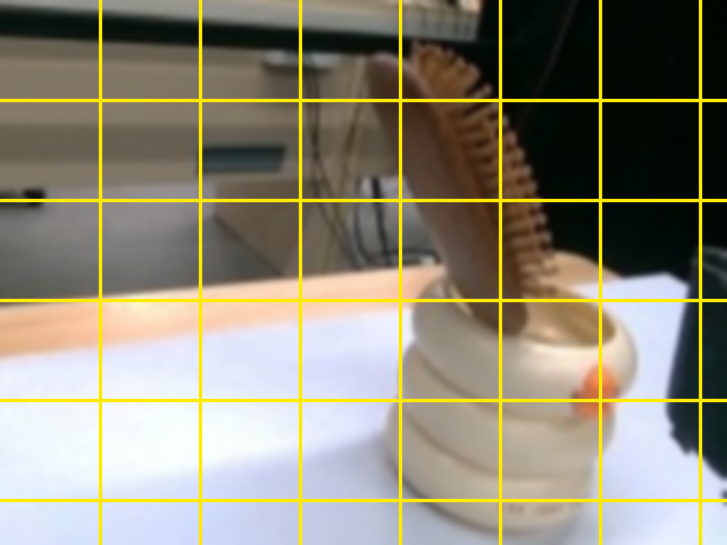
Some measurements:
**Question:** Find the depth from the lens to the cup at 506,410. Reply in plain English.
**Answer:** Roughly 36.7 centimetres from the viewpoint.

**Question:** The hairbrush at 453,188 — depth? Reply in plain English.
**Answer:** 31.2 centimetres from the camera.

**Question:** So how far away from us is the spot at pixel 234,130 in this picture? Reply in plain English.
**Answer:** I'd say 163.1 centimetres.

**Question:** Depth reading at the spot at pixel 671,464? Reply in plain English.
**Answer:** Roughly 48.2 centimetres.

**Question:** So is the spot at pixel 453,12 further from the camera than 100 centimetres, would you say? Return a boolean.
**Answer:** true

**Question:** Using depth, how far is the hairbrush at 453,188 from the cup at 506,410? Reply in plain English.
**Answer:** Roughly 11.2 centimetres.

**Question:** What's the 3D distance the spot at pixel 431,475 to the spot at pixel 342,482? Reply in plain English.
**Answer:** Best guess: 4.5 centimetres.

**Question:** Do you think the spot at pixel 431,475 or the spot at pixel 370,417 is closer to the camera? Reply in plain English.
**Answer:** The spot at pixel 431,475, I think.

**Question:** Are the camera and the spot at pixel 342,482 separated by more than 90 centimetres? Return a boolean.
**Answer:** false

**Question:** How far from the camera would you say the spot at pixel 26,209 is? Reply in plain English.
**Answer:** Roughly 206.9 centimetres.

